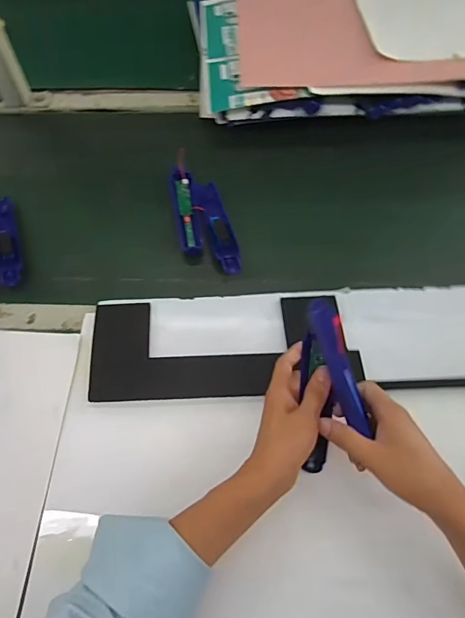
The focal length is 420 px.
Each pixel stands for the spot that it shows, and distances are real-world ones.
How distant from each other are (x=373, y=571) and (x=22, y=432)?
1.384 ft

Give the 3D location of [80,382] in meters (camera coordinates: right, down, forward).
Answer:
(-0.196, 0.093, 0.525)

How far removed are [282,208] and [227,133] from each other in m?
0.21

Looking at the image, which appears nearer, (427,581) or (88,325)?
(427,581)

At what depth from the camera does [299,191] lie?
94.9cm

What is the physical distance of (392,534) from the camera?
1.561 ft

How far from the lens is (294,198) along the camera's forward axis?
0.96m

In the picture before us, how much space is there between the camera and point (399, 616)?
0.46 meters

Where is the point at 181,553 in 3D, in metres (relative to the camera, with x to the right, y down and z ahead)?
(-0.052, 0.237, 0.420)

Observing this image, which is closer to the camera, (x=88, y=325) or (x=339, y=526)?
(x=339, y=526)

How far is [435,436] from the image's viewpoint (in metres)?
0.57

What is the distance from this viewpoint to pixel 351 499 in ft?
1.63

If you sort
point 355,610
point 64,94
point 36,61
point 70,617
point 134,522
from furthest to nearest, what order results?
point 36,61 → point 64,94 → point 355,610 → point 134,522 → point 70,617

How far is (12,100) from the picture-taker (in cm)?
73.5

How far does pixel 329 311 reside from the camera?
587 mm

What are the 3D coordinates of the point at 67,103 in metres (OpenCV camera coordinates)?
(-0.321, -0.403, 0.770)

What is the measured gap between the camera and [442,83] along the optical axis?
0.70 meters

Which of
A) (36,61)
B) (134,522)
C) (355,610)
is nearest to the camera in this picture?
(134,522)

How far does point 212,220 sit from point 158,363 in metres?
0.24

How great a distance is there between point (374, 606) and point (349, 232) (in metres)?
0.67

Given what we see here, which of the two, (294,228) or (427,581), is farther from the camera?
(294,228)

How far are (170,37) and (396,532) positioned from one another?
1.02 m

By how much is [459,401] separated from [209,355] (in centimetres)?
32.7
